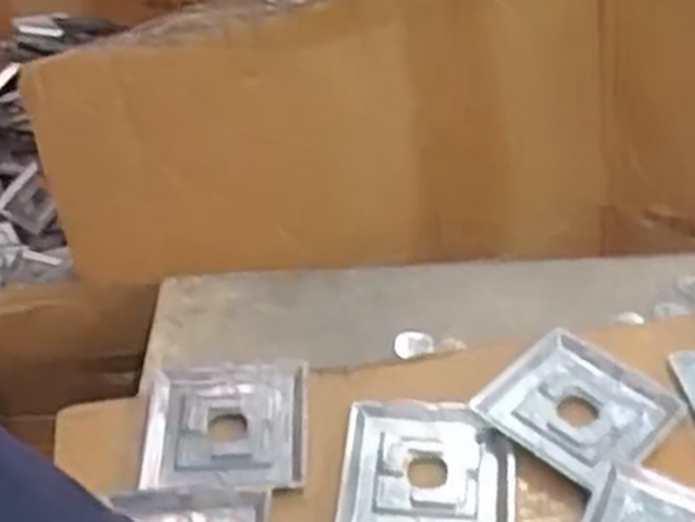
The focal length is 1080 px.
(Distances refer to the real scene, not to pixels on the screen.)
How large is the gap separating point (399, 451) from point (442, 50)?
315mm

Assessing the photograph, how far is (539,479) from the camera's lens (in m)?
0.57

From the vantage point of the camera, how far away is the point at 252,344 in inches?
26.86

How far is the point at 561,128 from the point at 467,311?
18.9 cm

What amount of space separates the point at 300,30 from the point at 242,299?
0.644 feet

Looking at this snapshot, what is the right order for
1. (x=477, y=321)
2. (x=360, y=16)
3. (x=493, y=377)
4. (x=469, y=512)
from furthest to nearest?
(x=360, y=16), (x=477, y=321), (x=493, y=377), (x=469, y=512)

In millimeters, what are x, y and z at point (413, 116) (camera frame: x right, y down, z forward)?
(48, -106, 794)

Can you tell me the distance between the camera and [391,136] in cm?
80.5

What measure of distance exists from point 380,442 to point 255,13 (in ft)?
1.01

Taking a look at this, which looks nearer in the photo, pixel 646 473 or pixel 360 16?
pixel 646 473

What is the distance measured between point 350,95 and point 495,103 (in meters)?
0.11

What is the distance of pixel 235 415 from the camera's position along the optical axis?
614 mm

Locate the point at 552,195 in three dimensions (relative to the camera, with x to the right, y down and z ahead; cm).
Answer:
(15.7, -5.0, 82.5)

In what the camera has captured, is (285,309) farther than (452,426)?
Yes

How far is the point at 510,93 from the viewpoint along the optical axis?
30.90 inches

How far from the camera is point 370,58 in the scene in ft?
2.54

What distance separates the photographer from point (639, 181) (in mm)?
866

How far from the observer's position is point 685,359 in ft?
2.04

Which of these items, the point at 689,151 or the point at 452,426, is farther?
the point at 689,151

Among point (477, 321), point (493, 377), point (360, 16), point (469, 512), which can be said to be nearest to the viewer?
point (469, 512)

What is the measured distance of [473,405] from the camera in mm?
604

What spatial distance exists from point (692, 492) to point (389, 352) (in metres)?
0.20

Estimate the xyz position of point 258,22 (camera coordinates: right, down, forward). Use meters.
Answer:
(-0.061, -0.163, 0.741)
